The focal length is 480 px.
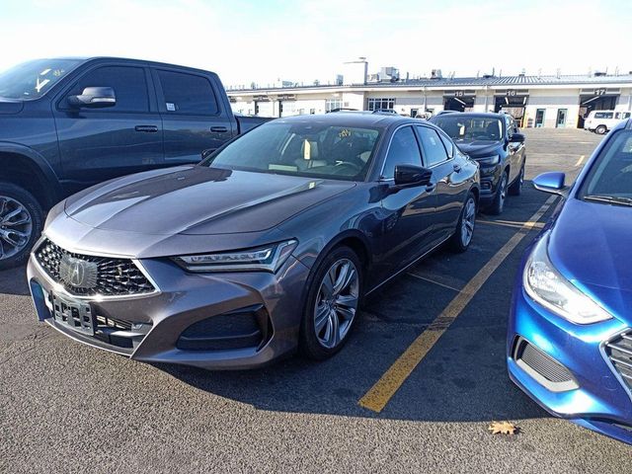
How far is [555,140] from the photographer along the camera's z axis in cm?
2906

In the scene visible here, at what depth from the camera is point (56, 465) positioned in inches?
85.7

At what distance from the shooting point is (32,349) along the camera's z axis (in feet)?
10.4

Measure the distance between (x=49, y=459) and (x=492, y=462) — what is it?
2.07 meters

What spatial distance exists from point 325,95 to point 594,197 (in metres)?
55.1

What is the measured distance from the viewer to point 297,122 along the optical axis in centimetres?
443

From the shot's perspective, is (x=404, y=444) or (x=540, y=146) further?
(x=540, y=146)

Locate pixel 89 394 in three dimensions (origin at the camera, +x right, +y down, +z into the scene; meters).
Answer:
(-1.27, 0.88, 2.70)

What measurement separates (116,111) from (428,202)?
3.39m

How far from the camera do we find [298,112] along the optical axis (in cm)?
5666

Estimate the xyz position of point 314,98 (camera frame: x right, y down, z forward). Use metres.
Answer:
(-0.17, -16.29, 56.44)

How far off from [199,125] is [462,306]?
12.4ft

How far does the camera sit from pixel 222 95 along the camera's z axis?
6.45m

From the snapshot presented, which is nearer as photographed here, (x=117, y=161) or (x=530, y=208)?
(x=117, y=161)

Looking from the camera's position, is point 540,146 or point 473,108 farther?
point 473,108

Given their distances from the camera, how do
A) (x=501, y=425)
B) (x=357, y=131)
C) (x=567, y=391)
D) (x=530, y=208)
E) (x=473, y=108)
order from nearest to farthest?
(x=567, y=391) < (x=501, y=425) < (x=357, y=131) < (x=530, y=208) < (x=473, y=108)

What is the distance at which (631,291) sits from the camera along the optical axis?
2064 mm

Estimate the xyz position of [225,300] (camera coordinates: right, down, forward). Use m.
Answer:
(-0.45, 0.32, 2.42)

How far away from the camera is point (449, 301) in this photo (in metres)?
4.22

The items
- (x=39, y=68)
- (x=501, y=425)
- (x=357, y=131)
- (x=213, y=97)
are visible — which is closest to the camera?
(x=501, y=425)

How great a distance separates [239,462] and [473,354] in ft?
5.95

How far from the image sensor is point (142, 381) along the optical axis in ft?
9.30

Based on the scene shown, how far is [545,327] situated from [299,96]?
190 ft
